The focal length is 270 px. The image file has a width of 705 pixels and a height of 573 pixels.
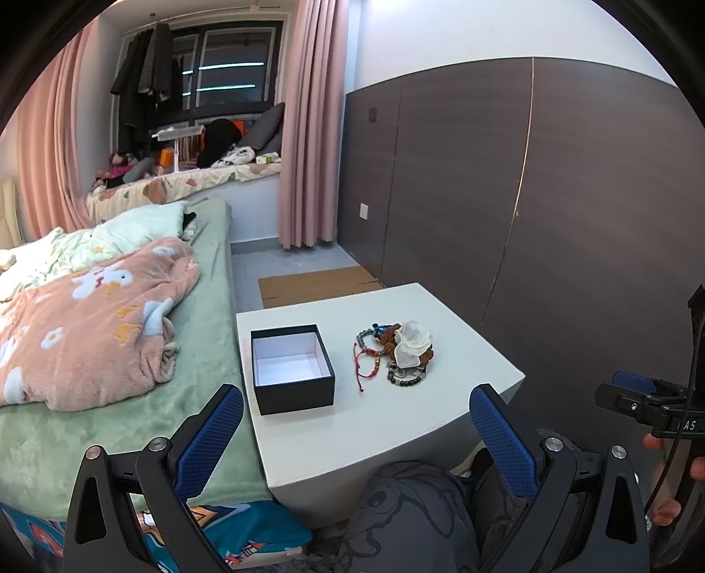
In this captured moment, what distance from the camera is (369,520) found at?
0.721ft

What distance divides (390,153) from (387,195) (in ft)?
0.757

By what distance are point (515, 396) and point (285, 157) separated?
5.790 feet

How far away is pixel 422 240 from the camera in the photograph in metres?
1.172

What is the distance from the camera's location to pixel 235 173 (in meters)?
1.531

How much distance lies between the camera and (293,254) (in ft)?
6.233

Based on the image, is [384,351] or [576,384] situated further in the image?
[576,384]

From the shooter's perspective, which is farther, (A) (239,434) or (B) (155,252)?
(B) (155,252)

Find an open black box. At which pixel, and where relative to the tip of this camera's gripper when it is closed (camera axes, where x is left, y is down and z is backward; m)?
(291,368), offset (0.098, 0.062, -0.281)

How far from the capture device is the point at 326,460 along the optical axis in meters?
0.285

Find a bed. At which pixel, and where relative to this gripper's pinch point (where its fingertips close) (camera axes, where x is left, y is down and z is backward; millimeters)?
(209, 352), offset (254, 46, -292)

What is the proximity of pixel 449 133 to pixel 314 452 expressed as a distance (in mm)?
1104

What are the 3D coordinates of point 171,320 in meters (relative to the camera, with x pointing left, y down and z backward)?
(0.391, 0.029, -0.483)

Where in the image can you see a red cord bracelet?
(365,363)

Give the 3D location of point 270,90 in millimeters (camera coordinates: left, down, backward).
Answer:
(828, -2120, -1941)

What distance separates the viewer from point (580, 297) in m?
0.546

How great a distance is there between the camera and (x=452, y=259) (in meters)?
1.016

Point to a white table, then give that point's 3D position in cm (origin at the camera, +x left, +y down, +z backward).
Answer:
[396, 432], at (-5.5, 16.5, -32.7)

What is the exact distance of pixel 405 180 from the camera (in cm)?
118.0

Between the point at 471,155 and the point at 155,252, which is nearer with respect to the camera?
the point at 155,252

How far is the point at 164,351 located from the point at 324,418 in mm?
297
